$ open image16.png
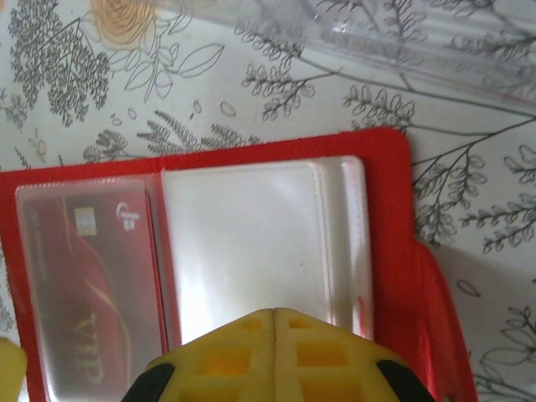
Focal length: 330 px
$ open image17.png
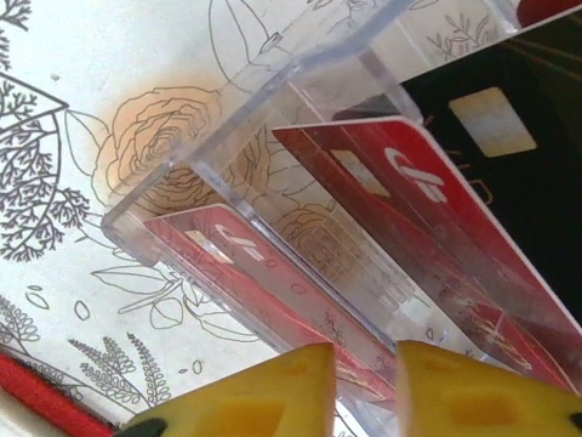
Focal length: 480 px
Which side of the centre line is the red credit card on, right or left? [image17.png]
right
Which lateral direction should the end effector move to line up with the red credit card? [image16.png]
left
